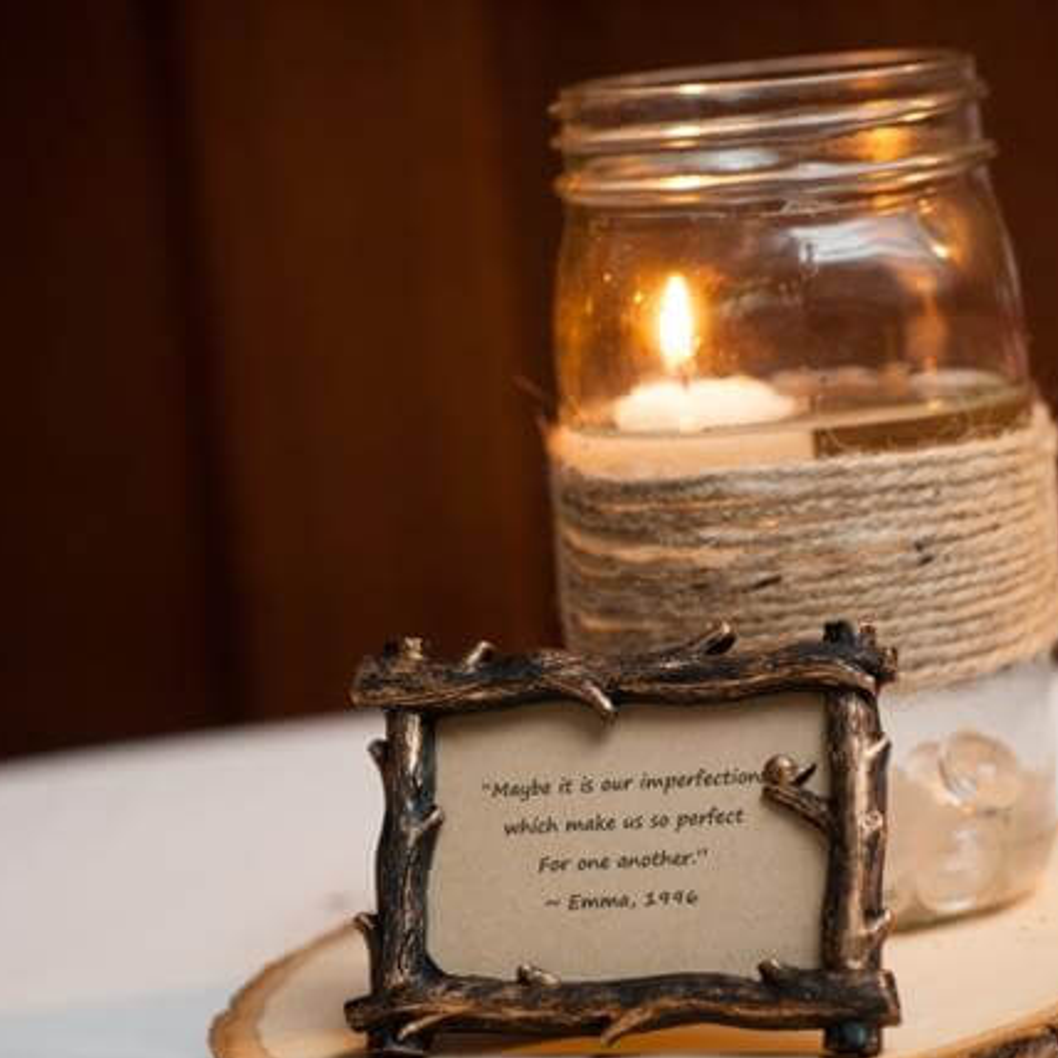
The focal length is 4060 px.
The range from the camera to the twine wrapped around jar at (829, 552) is 79.9 centimeters.
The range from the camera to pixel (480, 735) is 75.7 centimeters.
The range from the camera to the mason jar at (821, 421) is 81.5 centimeters.
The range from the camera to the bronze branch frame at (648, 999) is 73.2 centimeters.
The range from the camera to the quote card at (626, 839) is 74.6 centimeters.
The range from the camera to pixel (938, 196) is 83.5 centimeters.
